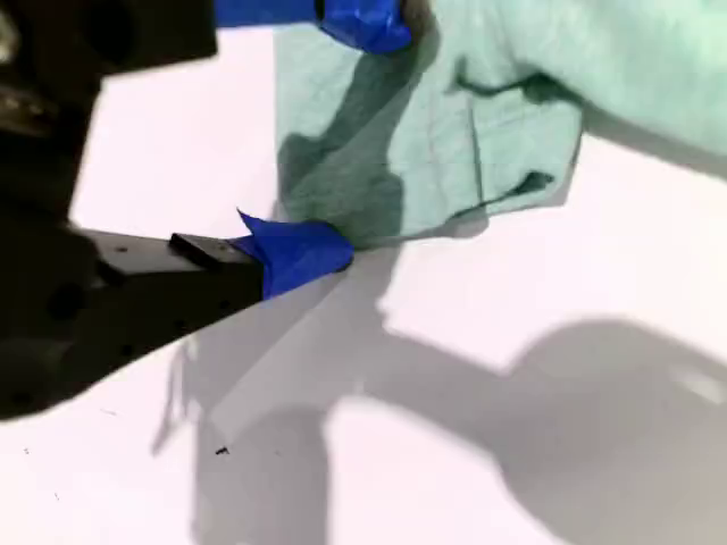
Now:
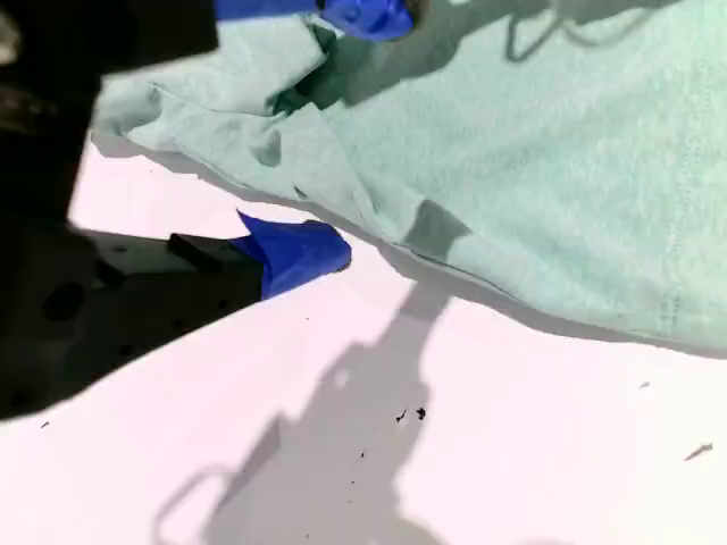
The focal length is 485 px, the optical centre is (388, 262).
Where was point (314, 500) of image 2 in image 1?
out of view
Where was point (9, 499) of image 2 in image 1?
out of view
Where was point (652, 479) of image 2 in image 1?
out of view
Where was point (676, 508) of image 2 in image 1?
out of view
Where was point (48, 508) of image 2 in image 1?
out of view
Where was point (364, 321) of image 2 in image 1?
out of view
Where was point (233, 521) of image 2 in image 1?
out of view
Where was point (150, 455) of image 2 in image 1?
out of view
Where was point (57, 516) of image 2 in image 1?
out of view
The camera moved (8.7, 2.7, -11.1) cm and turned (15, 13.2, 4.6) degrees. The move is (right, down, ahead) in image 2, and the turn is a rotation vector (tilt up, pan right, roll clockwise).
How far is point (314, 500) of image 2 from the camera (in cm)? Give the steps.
Same point in image 1: out of view, so can't triangulate
Depth by eye: about 15.4 cm
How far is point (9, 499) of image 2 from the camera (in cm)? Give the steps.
Same point in image 1: out of view, so can't triangulate
Depth by eye: about 20.5 cm
